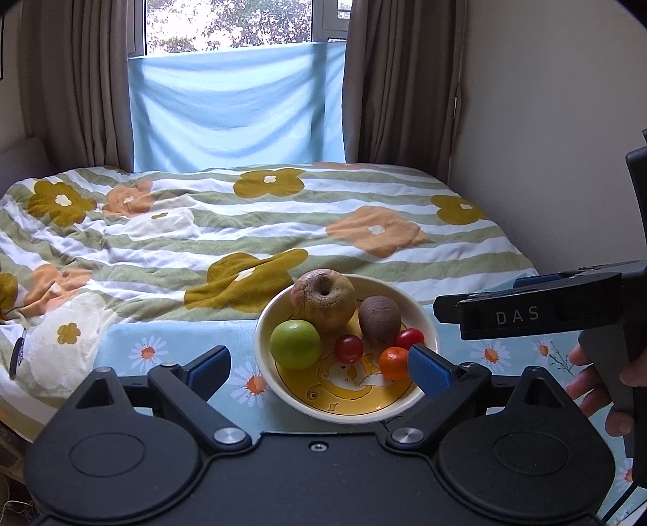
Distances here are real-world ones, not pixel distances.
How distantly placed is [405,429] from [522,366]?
0.36 metres

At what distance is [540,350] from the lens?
331 mm

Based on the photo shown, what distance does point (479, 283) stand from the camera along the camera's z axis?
67.8 cm

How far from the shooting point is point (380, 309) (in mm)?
331

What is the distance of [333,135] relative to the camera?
1.46 m

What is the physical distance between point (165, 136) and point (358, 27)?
108.2 centimetres

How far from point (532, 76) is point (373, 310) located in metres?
1.09

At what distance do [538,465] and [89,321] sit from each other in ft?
2.59

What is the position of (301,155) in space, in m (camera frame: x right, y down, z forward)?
(-0.092, -0.661, 1.495)

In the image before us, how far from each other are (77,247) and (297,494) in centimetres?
108.4

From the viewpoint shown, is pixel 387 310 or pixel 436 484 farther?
pixel 387 310

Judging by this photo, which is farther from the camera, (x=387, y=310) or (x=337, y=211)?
(x=337, y=211)

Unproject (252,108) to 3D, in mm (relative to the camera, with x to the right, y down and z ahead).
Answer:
(-329, -853, 1299)

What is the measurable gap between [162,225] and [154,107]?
0.83 meters

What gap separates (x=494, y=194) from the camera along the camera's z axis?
3.527 ft

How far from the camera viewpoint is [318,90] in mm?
1292

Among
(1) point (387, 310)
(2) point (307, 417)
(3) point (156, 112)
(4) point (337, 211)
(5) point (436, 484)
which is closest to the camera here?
(5) point (436, 484)

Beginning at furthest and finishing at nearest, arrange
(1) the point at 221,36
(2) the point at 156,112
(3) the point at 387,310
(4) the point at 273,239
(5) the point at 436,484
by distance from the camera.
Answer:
(2) the point at 156,112, (1) the point at 221,36, (4) the point at 273,239, (3) the point at 387,310, (5) the point at 436,484

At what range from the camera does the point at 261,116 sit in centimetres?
133.4

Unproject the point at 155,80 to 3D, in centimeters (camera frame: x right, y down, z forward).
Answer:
(-80.9, -99.0, 108.5)

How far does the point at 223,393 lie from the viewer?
289 mm

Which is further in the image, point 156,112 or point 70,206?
point 156,112

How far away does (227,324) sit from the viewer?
1.191ft
